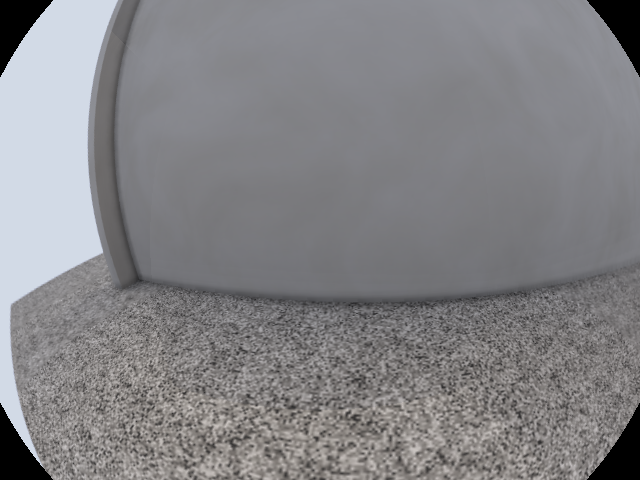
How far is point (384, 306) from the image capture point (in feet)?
1.62

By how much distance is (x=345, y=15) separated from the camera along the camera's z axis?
30.4 centimetres

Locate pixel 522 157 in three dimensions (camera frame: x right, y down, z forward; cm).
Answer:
(49.1, -20.0, 33.2)

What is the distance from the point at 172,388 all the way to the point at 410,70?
78.1 centimetres

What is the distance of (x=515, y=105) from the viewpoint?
11.57 inches

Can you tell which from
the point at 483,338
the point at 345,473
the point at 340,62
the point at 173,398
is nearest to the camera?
the point at 345,473

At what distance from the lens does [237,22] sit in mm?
335

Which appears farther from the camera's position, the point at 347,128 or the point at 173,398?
the point at 347,128

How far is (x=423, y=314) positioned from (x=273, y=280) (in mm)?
381

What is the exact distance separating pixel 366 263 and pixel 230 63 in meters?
0.60

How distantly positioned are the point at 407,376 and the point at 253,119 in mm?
599

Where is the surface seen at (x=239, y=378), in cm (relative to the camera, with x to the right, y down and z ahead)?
(-14.1, 24.3, 30.7)

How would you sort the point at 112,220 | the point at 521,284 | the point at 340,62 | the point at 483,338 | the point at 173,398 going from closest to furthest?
the point at 173,398, the point at 483,338, the point at 340,62, the point at 521,284, the point at 112,220

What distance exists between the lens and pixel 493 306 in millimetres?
409

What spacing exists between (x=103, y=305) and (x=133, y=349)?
370mm

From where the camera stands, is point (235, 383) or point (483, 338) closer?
point (235, 383)

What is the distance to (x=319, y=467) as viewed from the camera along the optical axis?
6.29 inches

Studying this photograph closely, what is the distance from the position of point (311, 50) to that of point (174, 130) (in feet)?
1.39

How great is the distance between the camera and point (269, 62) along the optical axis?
372mm

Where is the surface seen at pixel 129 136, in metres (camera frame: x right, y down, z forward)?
(-0.672, -0.365, 0.488)

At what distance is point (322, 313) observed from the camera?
0.49 m

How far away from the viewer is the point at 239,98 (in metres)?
0.41

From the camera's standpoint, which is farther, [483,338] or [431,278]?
[431,278]
